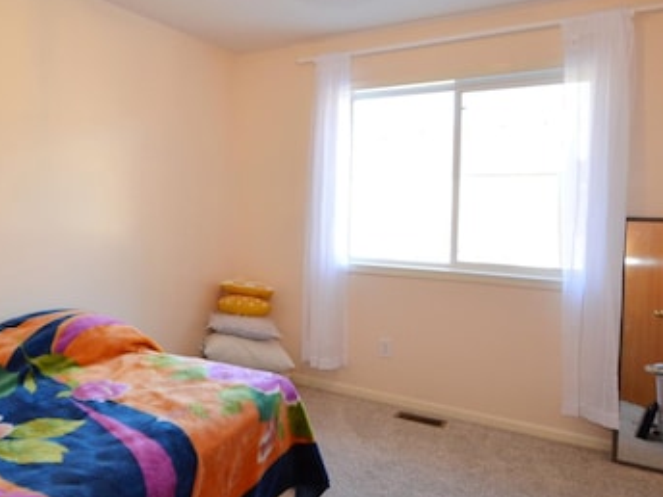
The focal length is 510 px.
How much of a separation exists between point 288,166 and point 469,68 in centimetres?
138

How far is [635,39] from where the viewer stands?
3063 mm

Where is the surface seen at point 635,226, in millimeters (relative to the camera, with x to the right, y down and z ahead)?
(1565, -136, 3108)

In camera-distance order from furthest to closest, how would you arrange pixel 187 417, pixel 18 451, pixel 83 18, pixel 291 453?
pixel 83 18 → pixel 291 453 → pixel 187 417 → pixel 18 451

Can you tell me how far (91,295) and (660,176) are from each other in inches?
126

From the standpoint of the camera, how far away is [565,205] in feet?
10.4

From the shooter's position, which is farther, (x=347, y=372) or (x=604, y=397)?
(x=347, y=372)

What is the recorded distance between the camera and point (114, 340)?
225 centimetres

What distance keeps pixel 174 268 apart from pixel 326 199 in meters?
1.17

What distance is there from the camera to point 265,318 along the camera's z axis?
12.3ft

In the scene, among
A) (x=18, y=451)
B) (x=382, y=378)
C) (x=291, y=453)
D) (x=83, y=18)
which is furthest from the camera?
(x=382, y=378)

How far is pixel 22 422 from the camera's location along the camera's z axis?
1.57 metres

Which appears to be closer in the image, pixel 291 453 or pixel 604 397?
pixel 291 453

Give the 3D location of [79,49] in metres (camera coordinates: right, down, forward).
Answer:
(-1.43, -1.13, 2.64)

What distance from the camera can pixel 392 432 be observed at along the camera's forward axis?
3229mm

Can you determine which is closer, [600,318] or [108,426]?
[108,426]

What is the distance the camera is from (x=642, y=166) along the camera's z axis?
3.11 meters

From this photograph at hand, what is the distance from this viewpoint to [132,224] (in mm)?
3111

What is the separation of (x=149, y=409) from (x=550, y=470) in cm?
216

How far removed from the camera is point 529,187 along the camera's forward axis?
3.42 meters

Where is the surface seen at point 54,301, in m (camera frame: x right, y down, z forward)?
(-1.53, 0.30, 2.63)

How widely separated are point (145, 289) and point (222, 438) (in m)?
1.82

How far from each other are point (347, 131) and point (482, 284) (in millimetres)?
1317
